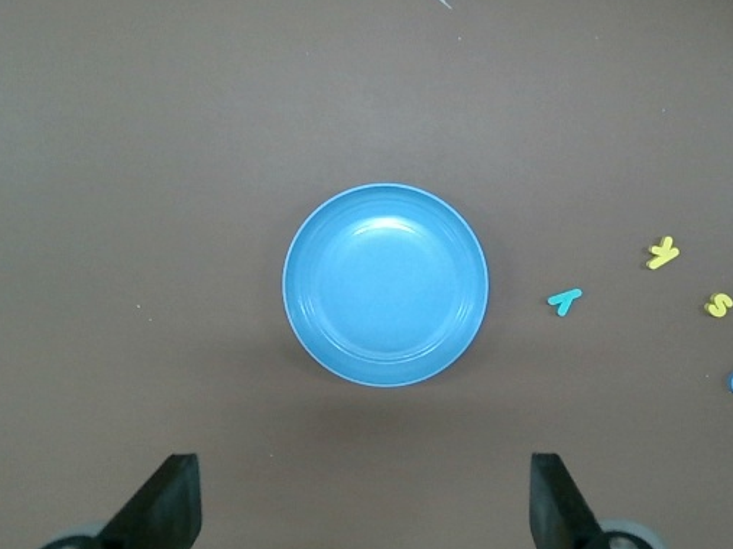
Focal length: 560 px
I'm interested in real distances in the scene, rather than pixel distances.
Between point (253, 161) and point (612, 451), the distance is 0.47 metres.
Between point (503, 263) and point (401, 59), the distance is 0.23 metres.
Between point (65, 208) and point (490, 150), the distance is 0.43 metres.
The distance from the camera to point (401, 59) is 0.54 metres.
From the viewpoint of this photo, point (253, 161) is 0.56 metres away.
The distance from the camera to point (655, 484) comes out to 0.57 metres.
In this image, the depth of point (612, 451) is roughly 0.57 metres.
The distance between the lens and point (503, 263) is 0.56 metres.
